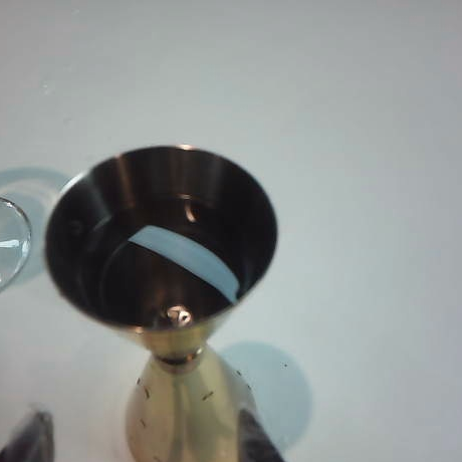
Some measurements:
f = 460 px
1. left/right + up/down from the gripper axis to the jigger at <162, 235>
right by 0.002 meters, then up by 0.026 meters
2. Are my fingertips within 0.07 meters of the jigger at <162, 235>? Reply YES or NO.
YES
